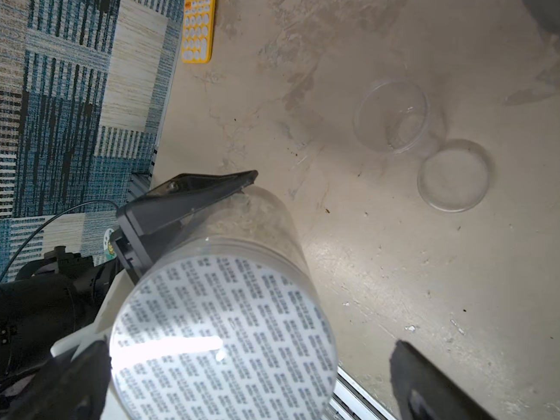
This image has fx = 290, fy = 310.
Looking down from my wrist, is the round lid at 452,181 off to my left?
Options: Yes | No
Answer: No
How far away along the pointing direction is the round lid at 452,181 from the gripper fingertips?
Options: 51 centimeters | 11 centimeters | 110 centimeters | 24 centimeters
Answer: 24 centimeters
